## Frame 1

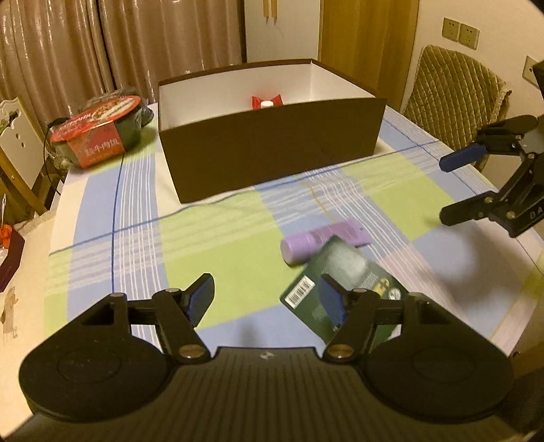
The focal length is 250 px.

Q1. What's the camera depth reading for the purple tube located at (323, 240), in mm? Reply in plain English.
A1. Around 266 mm.

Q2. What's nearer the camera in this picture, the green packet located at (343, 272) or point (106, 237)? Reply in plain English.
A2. That would be the green packet located at (343, 272).

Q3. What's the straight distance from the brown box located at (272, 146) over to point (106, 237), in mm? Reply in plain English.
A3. It comes to 262 mm.

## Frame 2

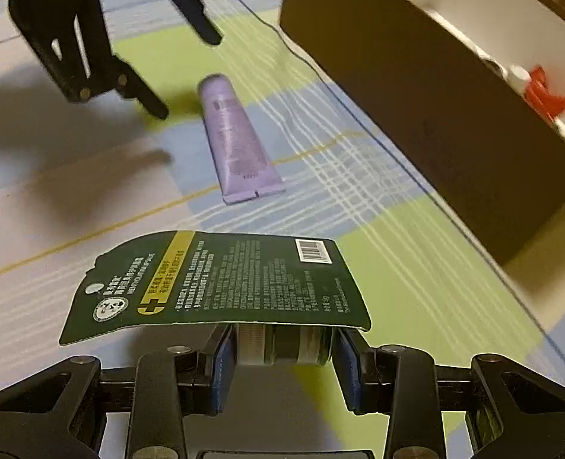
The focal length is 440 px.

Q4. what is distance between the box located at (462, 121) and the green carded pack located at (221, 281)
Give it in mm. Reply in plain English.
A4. Approximately 227 mm.

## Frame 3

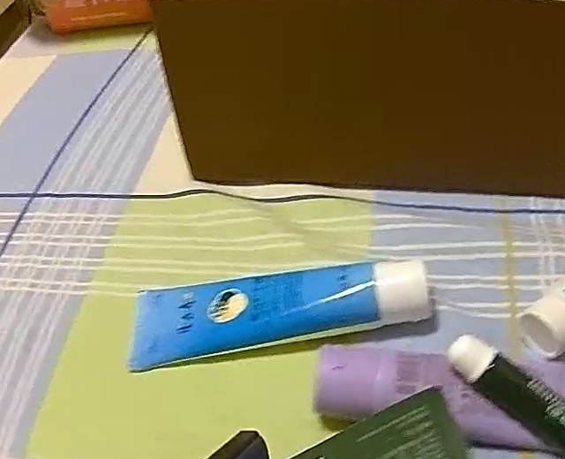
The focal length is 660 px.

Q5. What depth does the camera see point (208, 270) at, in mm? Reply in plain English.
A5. Approximately 330 mm.

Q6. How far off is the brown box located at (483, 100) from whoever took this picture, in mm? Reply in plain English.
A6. Close to 301 mm.

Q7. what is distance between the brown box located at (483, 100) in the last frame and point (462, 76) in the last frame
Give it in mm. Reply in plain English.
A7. It comes to 17 mm.

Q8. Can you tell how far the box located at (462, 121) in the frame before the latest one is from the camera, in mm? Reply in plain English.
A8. Maybe 287 mm.

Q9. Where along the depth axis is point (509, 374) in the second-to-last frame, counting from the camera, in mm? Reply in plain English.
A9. It's 75 mm away.

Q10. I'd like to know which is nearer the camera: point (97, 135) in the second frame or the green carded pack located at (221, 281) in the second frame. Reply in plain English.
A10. I'd say the green carded pack located at (221, 281) in the second frame.

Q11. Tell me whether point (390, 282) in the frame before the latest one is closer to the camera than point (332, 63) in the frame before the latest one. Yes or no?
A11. Yes

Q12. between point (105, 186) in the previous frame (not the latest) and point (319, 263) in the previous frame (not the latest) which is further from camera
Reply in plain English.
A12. Point (105, 186) in the previous frame (not the latest).

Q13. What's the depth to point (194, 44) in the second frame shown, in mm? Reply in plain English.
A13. It's roughly 403 mm from the lens.

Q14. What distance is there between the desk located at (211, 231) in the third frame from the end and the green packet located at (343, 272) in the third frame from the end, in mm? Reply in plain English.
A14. Roughly 165 mm in a straight line.

